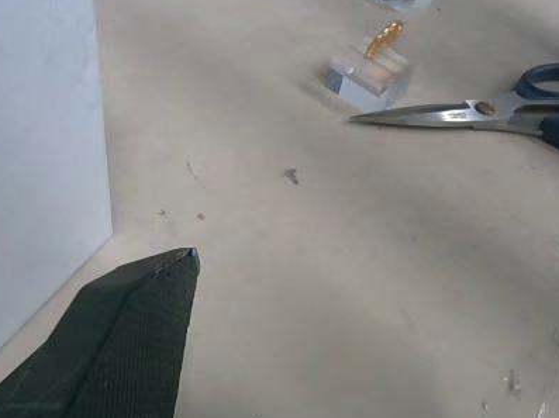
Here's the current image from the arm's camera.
For this image, determine the depth of the spot at <356, 283>. In centimetres, please. Round it.
Answer:
18 cm
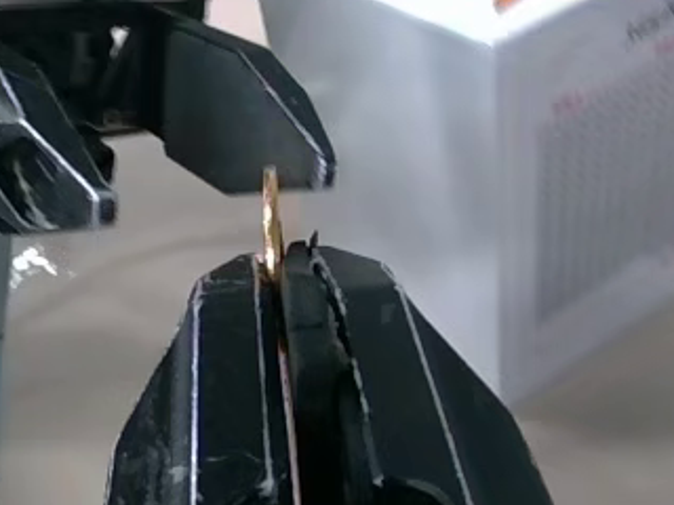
For this image, determine the depth of the spot at <620, 177>. In centimetres, please. Round it.
Answer:
26 cm
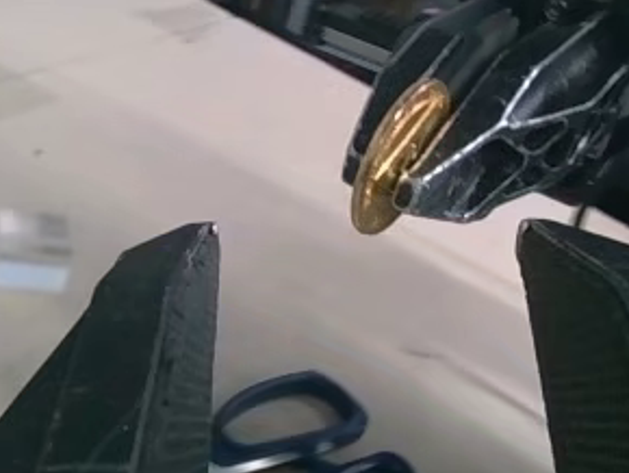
For this image, determine the depth of the spot at <222, 435>. In centimetres, please. Round it.
Answer:
31 cm
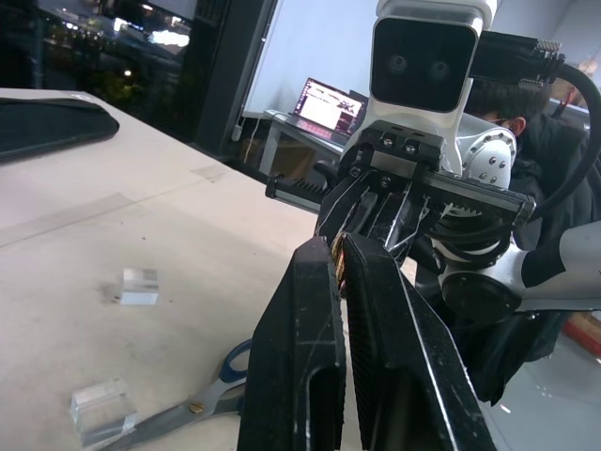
For this image, determine the depth of the spot at <176, 227>. In centimetres, please. Round it.
Answer:
45 cm
